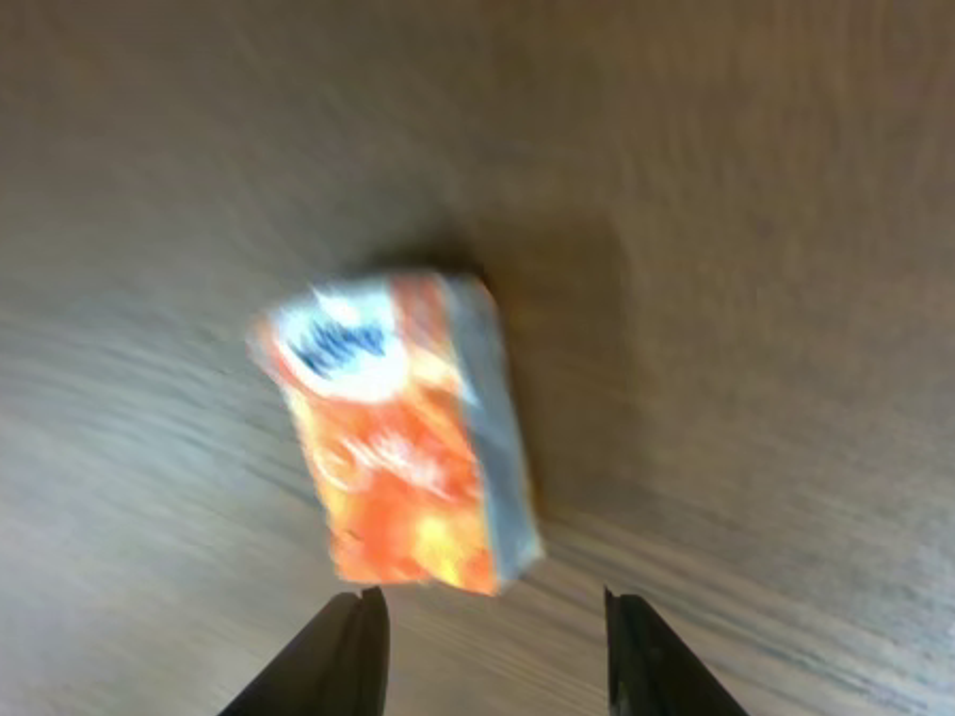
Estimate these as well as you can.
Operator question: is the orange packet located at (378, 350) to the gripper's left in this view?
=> yes
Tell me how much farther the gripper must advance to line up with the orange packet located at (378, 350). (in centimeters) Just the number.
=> 6.2
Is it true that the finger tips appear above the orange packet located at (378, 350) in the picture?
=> no
